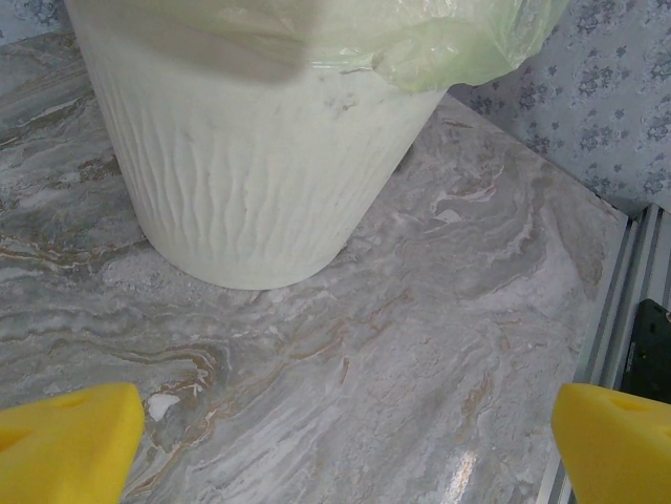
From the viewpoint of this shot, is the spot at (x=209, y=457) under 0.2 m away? No
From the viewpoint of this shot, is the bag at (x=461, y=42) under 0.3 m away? Yes
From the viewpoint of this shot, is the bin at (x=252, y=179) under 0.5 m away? Yes
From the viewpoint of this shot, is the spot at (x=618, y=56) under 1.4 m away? Yes
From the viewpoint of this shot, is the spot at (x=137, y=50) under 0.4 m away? Yes
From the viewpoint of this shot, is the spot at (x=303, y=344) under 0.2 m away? No
